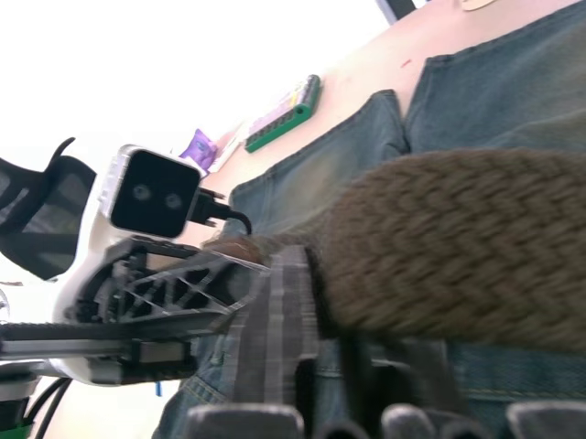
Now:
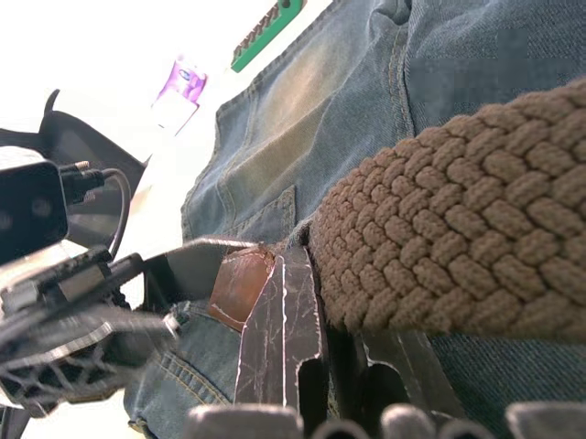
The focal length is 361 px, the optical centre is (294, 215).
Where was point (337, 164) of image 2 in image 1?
hidden
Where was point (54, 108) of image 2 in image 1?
[64, 153]
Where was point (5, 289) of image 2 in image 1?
hidden
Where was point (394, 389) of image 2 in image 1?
on the gripper
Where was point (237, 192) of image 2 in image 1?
hidden
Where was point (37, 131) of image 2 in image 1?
[43, 170]
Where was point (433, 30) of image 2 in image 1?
hidden
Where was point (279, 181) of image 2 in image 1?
hidden
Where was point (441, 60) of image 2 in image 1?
hidden
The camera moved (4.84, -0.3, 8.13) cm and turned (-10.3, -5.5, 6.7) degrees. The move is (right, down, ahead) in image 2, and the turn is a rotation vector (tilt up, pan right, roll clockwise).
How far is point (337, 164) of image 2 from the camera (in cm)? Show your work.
Match in image 1: hidden, so can't triangulate
Depth ≈ 20.6 cm
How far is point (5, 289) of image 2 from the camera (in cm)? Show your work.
Match in image 1: hidden, so can't triangulate
Depth ≈ 14.0 cm
